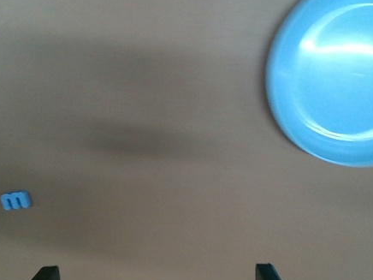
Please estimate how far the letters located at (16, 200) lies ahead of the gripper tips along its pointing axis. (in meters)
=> 0.283 meters
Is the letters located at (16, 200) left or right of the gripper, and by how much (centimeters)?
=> left by 21.0 centimeters
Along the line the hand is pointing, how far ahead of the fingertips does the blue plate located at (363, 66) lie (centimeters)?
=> 20.0 centimeters
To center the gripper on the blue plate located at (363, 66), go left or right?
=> right
